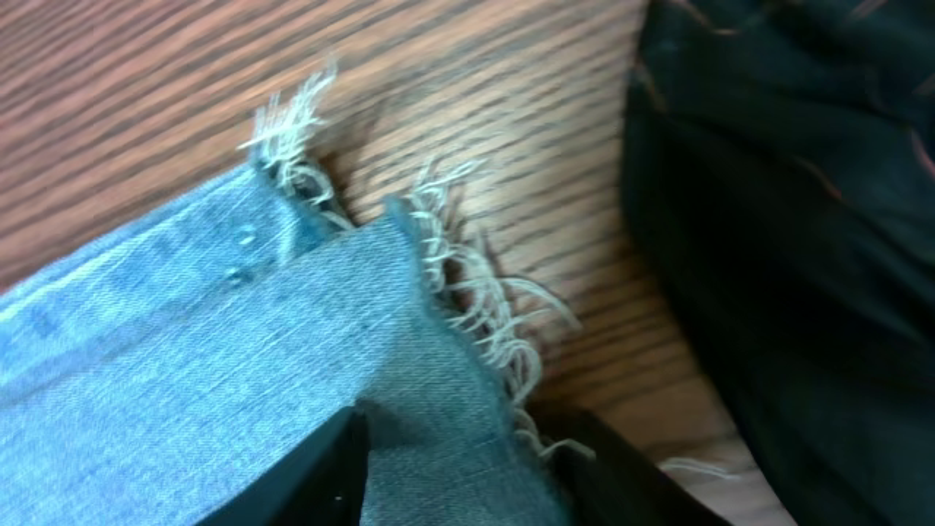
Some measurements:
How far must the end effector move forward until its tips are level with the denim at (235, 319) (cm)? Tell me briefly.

The axial distance from the jaws to the denim at (235, 319) is 1.6 cm.

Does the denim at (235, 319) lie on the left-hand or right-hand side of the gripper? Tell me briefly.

The side of the gripper that the denim at (235, 319) is on is the left.

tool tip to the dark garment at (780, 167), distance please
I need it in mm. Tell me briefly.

Measured from the fingertips, the dark garment at (780, 167) is 74 mm away.

